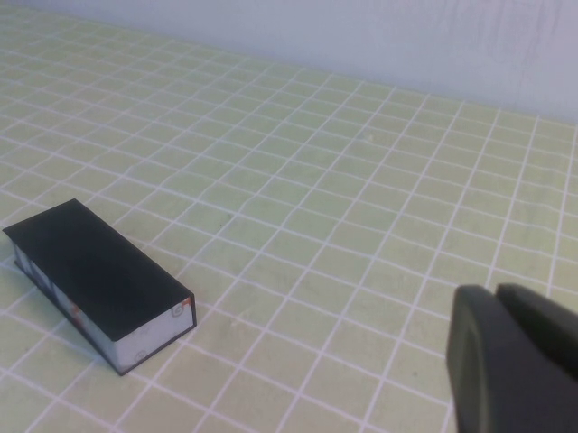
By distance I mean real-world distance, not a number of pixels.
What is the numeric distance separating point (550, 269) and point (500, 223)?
0.070 metres

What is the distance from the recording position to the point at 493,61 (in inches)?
28.22

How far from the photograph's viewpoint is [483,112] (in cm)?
74.2

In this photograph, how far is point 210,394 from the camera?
38.1cm

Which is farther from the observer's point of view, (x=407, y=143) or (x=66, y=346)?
(x=407, y=143)

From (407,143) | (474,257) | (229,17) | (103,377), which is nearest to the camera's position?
(103,377)

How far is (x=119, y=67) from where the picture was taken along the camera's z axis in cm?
81.2

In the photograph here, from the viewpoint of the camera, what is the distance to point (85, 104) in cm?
71.9

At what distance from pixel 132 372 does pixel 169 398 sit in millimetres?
36

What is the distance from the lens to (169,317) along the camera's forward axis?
1.293ft

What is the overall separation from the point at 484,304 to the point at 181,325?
33.7 centimetres

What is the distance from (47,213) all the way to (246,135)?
274mm

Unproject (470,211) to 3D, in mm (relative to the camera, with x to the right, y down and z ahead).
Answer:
(189, -17, 565)

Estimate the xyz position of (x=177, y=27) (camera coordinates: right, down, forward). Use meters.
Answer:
(-0.181, -0.331, 0.908)

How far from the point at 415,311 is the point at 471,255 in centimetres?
9.8

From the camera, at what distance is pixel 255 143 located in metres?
0.655

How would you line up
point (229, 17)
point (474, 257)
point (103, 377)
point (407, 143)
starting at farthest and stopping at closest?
point (229, 17) → point (407, 143) → point (474, 257) → point (103, 377)

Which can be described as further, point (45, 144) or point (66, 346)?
point (45, 144)

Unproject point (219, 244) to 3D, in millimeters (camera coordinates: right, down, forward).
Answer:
(-63, 15, 507)

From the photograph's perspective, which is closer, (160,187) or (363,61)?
(160,187)

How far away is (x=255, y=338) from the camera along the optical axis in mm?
422

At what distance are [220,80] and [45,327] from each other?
47.6cm

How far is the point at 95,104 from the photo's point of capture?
720mm
